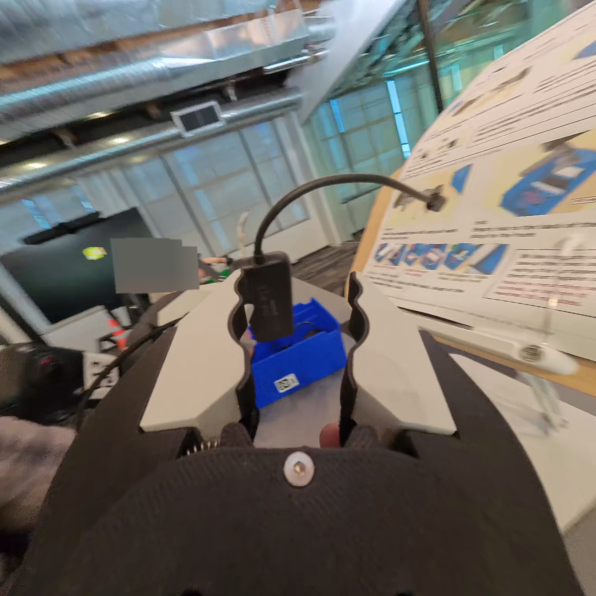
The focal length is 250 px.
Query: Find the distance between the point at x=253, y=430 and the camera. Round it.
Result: That's 43 cm.
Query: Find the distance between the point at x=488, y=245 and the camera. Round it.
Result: That's 23 cm.
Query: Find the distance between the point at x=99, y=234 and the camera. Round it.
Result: That's 322 cm.
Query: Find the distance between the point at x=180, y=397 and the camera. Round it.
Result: That's 7 cm.
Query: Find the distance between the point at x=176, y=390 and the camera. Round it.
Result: That's 7 cm.
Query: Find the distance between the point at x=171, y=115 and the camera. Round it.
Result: That's 402 cm.
